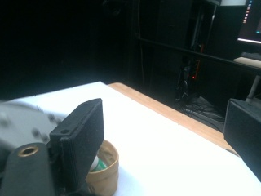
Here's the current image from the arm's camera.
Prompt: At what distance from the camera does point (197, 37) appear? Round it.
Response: 197 centimeters.

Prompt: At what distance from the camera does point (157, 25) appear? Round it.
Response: 142 centimeters.

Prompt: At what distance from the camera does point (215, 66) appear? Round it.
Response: 184 centimeters.

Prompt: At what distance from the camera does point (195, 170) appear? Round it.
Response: 36 centimeters.

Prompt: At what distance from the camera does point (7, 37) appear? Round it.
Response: 109 centimeters.

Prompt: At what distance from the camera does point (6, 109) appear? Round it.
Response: 14 centimeters.

